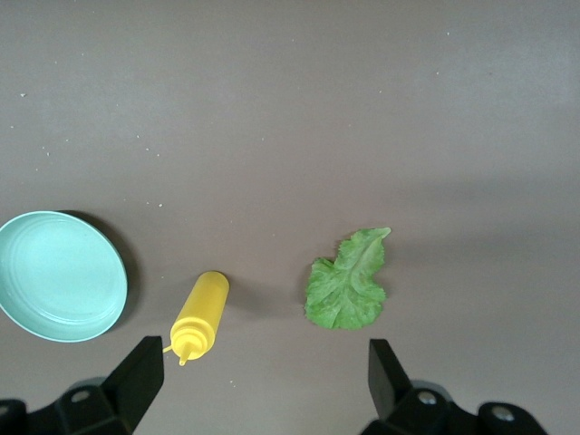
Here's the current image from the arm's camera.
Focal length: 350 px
### Starting from the middle of the photo, should the arm slide right or left to avoid the yellow squeeze bottle at (194,330)?
Right

### Is the statement 'the yellow squeeze bottle at (194,330) is to the right of the gripper, as the camera sees it' false or true?
False

### Relative to the gripper in the camera image, which side does the lettuce leaf at (345,299) occupy, left or right?
Right

